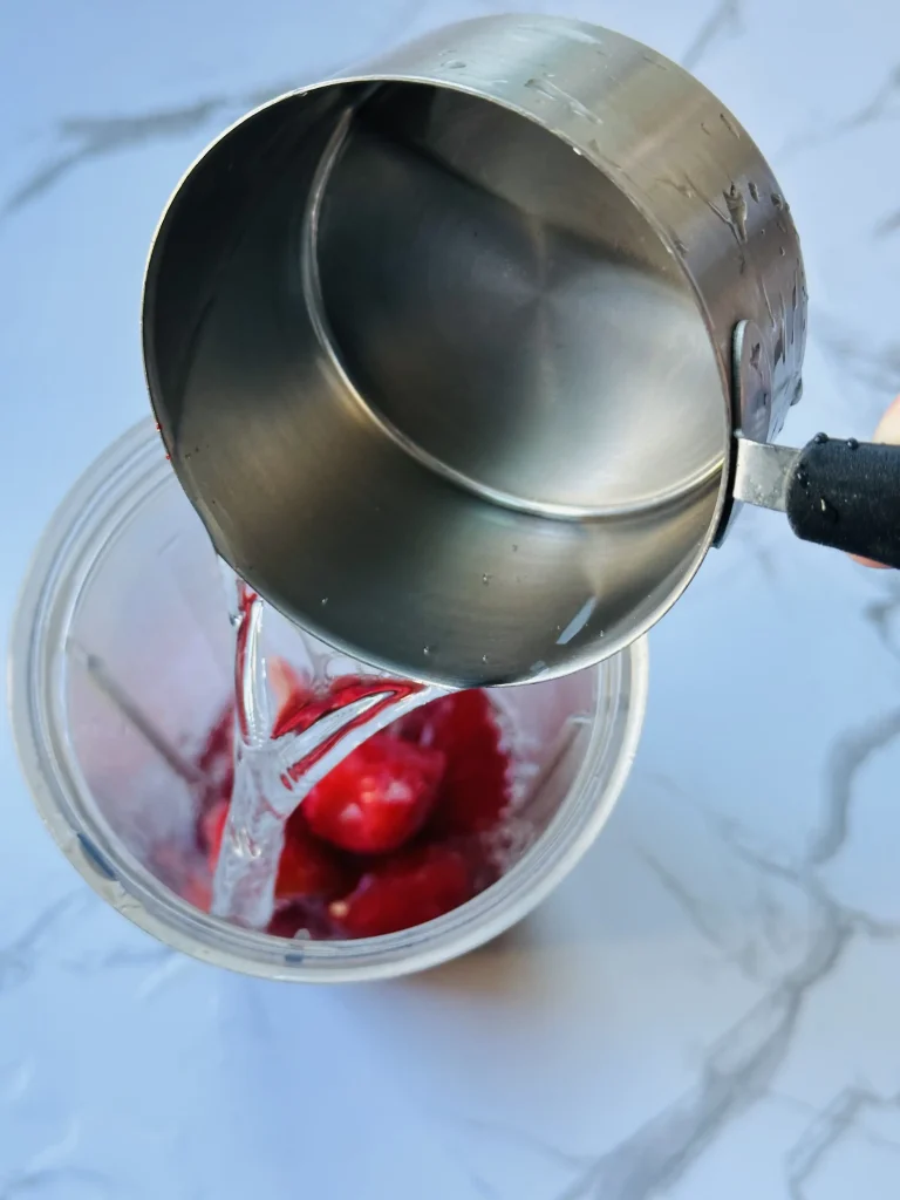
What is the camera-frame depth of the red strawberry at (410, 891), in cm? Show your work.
Edge pixels: (331, 918), (471, 869)
Real span across the view ~ 2.8 cm
Apparent span = sqrt((471 - 331)**2 + (918 - 869)**2) = 148 px
Focal length ~ 1270 px
Distance = focal length * real span / apparent span = 1270 * 2.8 / 148 = 24.0 cm
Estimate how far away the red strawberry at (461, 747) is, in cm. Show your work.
Edge pixels: (442, 698), (482, 833)
Real span across the view ~ 2.8 cm
Apparent span = sqrt((482 - 442)**2 + (833 - 698)**2) = 141 px
Distance = focal length * real span / apparent span = 1270 * 2.8 / 141 = 25.2 cm
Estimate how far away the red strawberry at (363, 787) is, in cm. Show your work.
Edge pixels: (331, 845), (428, 748)
Real span across the view ~ 2.6 cm
Apparent span = sqrt((428 - 331)**2 + (845 - 748)**2) = 137 px
Distance = focal length * real span / apparent span = 1270 * 2.6 / 137 = 24.1 cm
